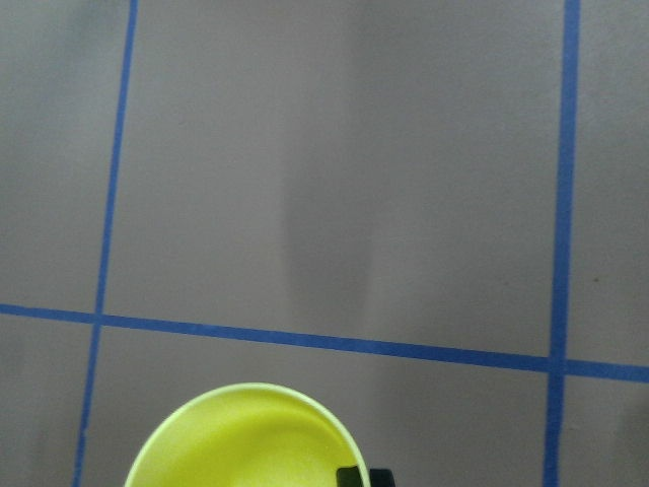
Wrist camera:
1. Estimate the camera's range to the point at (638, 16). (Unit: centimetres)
31.6
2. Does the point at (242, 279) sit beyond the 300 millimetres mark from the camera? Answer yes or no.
Yes.
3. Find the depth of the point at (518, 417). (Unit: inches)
12.3
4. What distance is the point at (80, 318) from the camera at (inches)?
17.5
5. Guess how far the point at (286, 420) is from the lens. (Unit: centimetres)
19.0
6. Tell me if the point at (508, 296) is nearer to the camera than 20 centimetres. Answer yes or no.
No.
